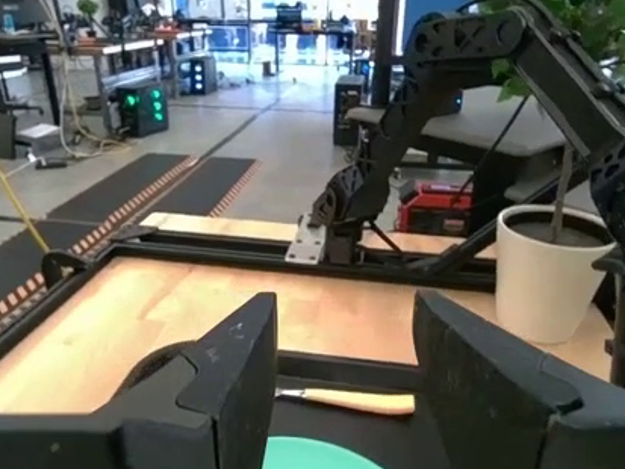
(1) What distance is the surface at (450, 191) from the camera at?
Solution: 227.4 cm or so.
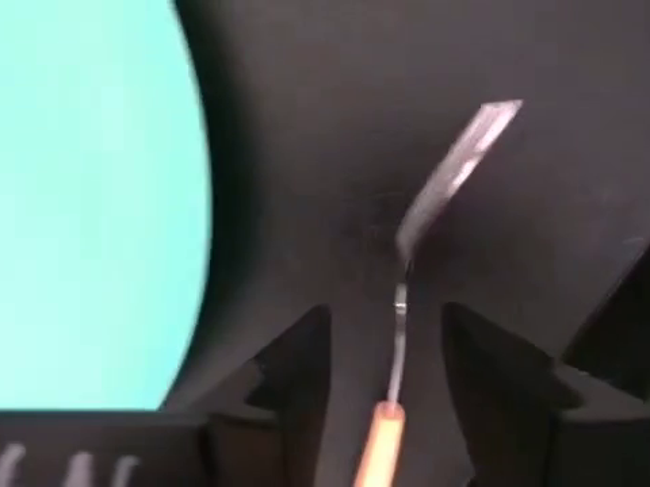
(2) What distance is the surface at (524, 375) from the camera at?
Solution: 6.7 cm or so.
